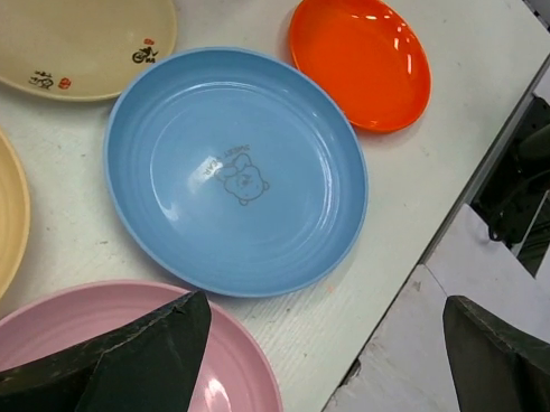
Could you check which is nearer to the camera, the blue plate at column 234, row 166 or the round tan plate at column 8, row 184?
The round tan plate
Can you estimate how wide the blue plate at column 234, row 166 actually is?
19.7 centimeters
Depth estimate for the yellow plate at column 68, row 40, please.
31.4 centimeters
